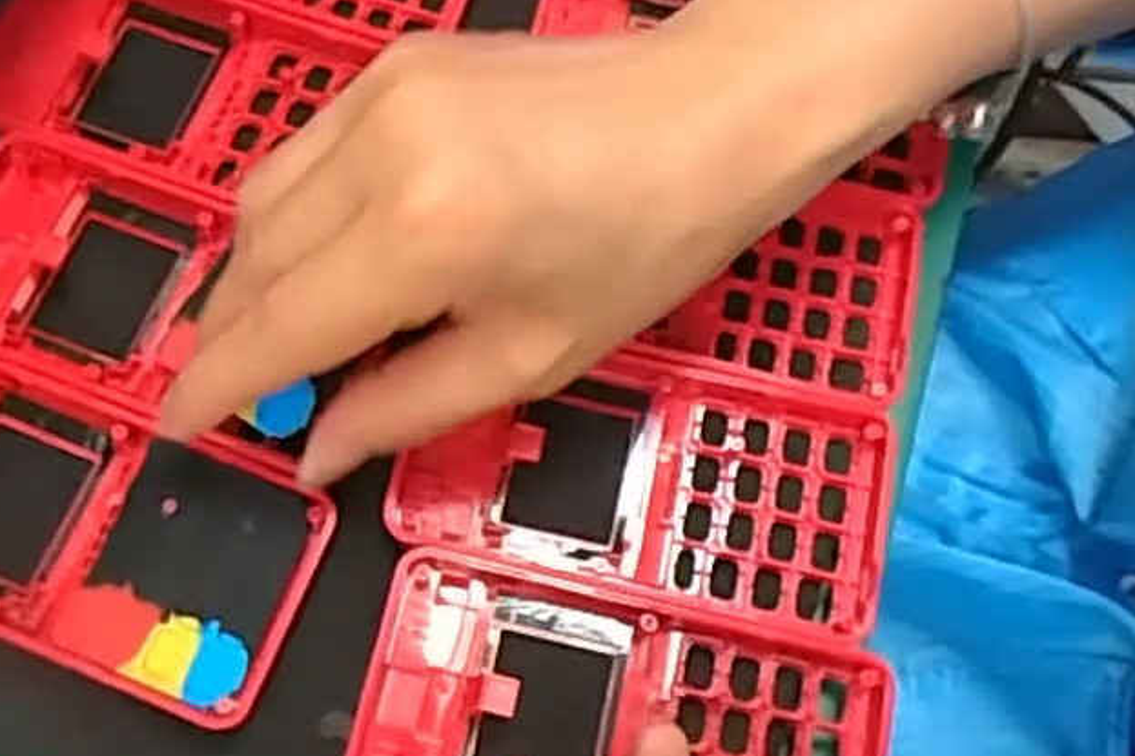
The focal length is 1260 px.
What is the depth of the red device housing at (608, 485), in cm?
32.0
